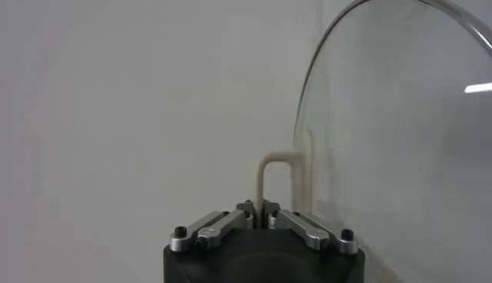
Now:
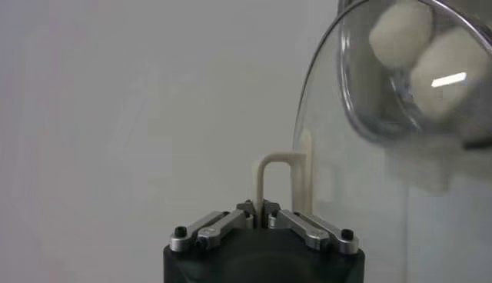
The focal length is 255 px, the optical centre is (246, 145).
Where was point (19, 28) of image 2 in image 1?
out of view
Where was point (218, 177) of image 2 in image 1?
[151, 73]
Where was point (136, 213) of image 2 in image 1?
[81, 122]
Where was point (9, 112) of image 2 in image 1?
out of view
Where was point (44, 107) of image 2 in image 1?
out of view
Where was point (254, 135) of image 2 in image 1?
[178, 26]
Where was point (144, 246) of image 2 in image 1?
[95, 151]
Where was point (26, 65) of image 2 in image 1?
out of view
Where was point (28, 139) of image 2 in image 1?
out of view
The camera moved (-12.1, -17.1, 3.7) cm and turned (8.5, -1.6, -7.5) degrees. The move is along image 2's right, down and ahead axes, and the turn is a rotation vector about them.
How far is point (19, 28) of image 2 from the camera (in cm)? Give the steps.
Match in image 1: out of view, so can't triangulate
Depth by eye ≈ 65.6 cm
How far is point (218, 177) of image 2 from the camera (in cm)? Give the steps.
Match in image 1: (151, 73)
Lens distortion: small
With the camera's turn undone = (151, 73) rotated by (-8.5, 1.6, 7.5) degrees = (169, 102)
Shift in y = 102 - 177 = -75 px
Pixels from centre = 102 - 145 = -43 px
Depth = (focal length × move down - pixels from centre × move ahead) / shift = (255 × (-17.1) - (-43) × 3.7) / (-75) = (-4360.5 - (-159.1)) / (-75) = -4201.4 / (-75) = 56.0 cm
